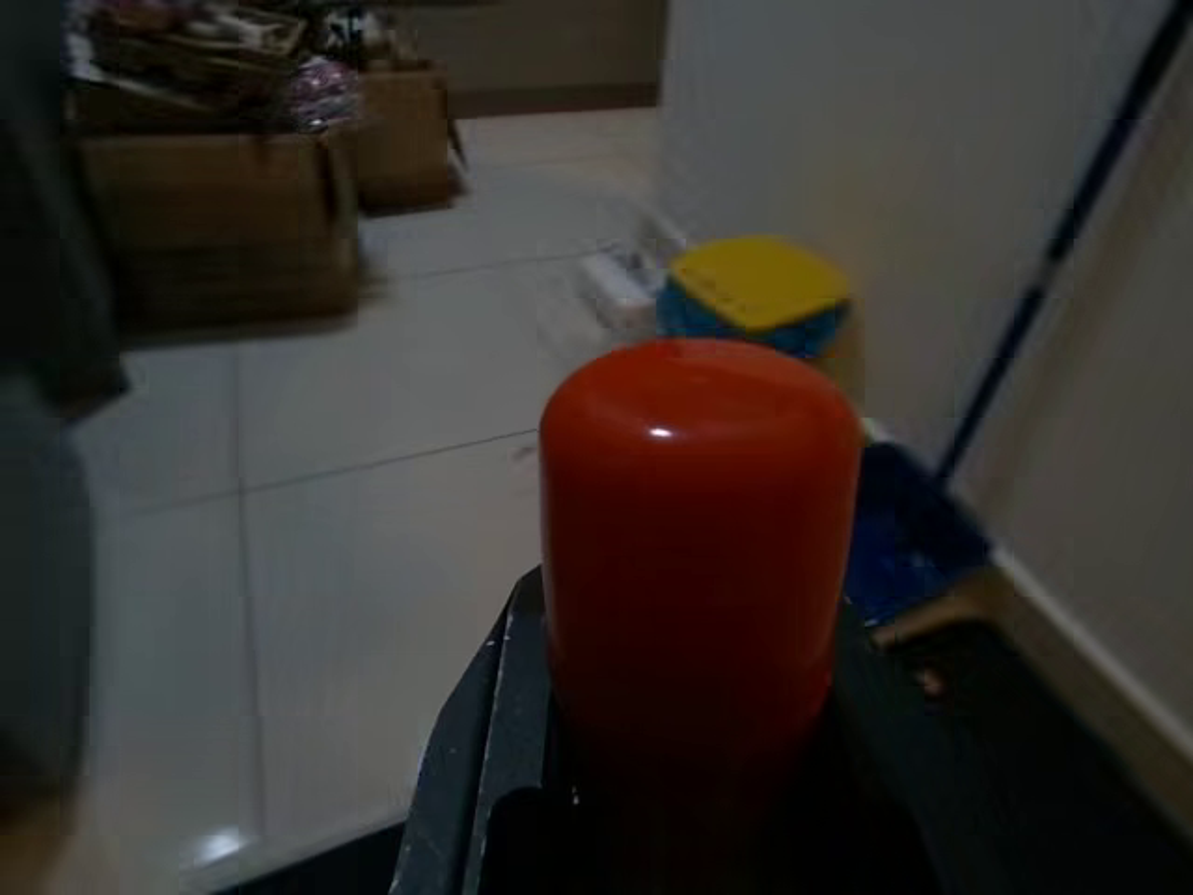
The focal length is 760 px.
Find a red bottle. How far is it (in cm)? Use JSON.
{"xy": [698, 660], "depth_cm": 6.1}
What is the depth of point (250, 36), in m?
1.260
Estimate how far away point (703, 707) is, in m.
0.063
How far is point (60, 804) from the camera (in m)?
0.785
